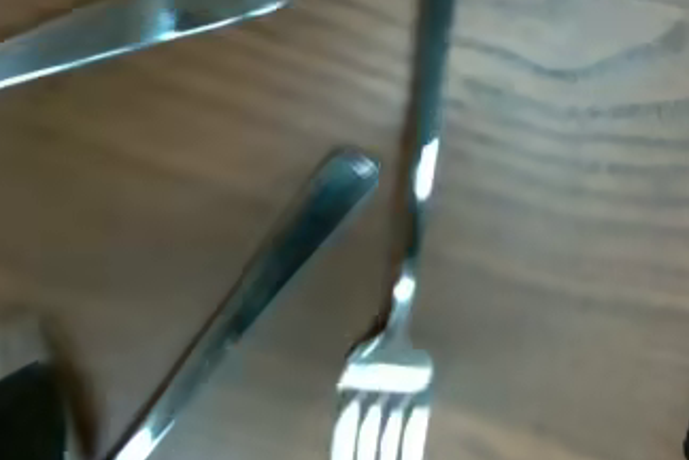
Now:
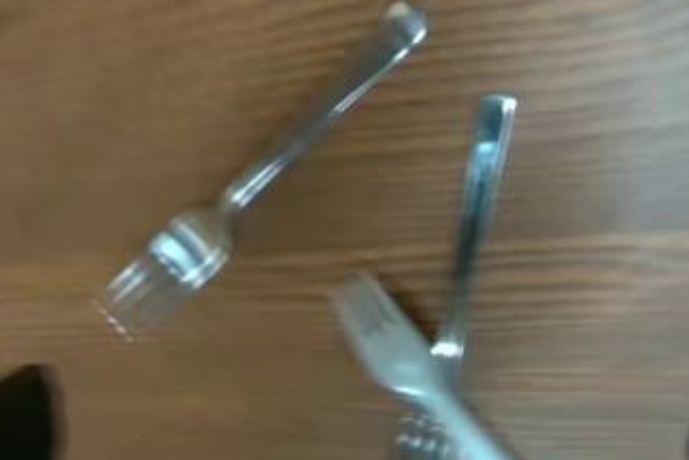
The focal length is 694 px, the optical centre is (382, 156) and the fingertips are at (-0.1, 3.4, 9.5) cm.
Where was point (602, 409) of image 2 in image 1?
out of view
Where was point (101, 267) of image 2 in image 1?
out of view
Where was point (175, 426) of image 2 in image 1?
out of view
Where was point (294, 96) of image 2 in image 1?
[26, 3]
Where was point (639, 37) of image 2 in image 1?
[554, 155]
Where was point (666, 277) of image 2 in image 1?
out of view
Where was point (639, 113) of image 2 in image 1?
[507, 254]
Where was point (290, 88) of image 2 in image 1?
out of view
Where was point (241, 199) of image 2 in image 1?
out of view
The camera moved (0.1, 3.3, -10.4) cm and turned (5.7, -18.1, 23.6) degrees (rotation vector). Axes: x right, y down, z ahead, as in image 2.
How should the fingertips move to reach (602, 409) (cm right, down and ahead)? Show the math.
In image 1: out of view, so can't triangulate
Depth by eye: about 28.4 cm
Right of the camera: about 9.1 cm
Down from the camera: about 10.5 cm
From the fingertips = (right, down, depth) - fingertips = (9.1, 10.5, 28.4) - (-0.1, 3.4, 9.5) = (9.2, 7.1, 18.9) cm
If I closed now, would that point be between the fingertips? no
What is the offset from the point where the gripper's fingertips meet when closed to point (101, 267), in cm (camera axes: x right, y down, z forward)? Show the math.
In image 1: out of view, so can't triangulate
Depth by eye: about 32.9 cm
Right of the camera = (x - centre x) * depth / focal length = (101 - 382) * 32.9 / 694 = -13.3 cm
Down from the camera = (y - centre y) * depth / focal length = (267 - 156) * 32.9 / 694 = 5.3 cm
From the fingertips = (right, down, depth) - fingertips = (-13.3, 5.3, 32.9) - (-0.1, 3.4, 9.5) = (-13.2, 1.9, 23.4) cm
If I closed now, would that point be between the fingertips? no
